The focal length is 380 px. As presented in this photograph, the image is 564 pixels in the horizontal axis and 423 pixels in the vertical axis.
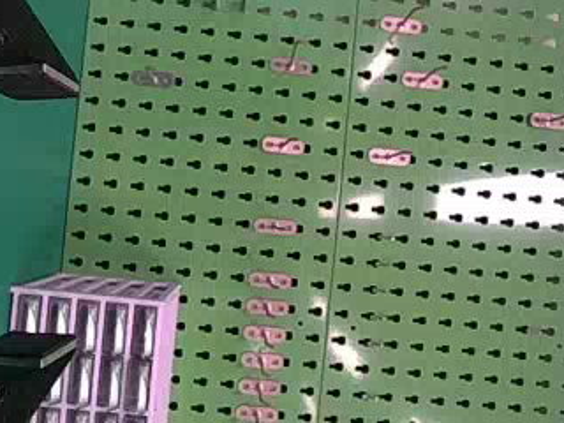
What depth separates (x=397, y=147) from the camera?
0.722 m

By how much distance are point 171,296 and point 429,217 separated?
1.636 feet

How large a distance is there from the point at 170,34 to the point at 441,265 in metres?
0.657

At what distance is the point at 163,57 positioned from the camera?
2.226ft

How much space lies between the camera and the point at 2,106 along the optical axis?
0.462m

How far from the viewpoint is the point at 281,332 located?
69.7 centimetres

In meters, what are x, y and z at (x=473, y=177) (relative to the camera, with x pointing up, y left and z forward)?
(0.064, -0.353, 0.737)

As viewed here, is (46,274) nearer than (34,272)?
No

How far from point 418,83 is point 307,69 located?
0.208 metres

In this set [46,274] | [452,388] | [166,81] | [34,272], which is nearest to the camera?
[34,272]

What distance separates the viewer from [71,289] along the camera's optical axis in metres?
0.535

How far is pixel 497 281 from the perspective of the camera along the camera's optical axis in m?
0.742

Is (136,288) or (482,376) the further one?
(482,376)

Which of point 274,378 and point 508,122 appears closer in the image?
point 274,378

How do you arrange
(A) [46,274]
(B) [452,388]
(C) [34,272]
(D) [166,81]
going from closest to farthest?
(C) [34,272]
(A) [46,274]
(D) [166,81]
(B) [452,388]

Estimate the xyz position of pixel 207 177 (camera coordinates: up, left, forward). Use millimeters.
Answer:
(62, 137, 684)

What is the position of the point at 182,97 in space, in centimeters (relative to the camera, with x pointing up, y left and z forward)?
(20.7, 18.2, 68.1)

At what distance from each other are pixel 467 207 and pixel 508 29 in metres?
0.343

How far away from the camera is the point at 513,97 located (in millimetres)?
746

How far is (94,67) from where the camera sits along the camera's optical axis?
666mm

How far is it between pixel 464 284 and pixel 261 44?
0.581 m

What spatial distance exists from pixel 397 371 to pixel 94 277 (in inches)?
22.73

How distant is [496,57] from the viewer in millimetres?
744
